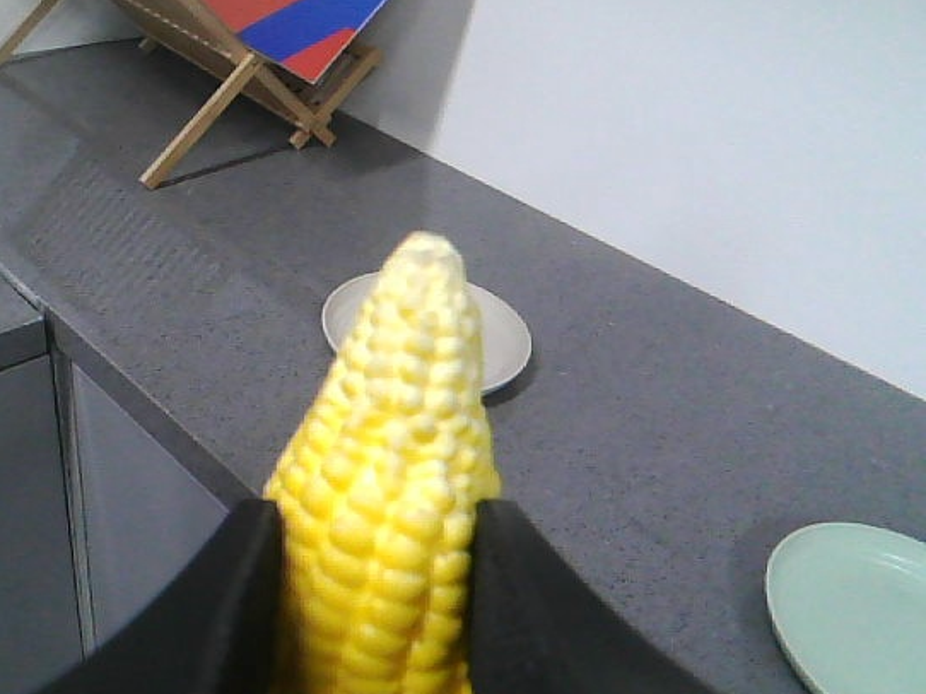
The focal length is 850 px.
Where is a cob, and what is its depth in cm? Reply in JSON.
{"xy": [385, 470], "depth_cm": 10.4}
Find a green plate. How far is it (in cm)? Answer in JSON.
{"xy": [844, 582], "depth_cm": 64.5}
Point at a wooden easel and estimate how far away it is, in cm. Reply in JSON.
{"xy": [171, 17], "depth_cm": 107.7}
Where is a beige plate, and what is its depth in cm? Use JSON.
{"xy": [506, 339], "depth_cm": 84.2}
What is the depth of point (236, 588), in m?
0.088
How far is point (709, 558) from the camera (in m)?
0.661
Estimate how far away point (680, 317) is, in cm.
94.2
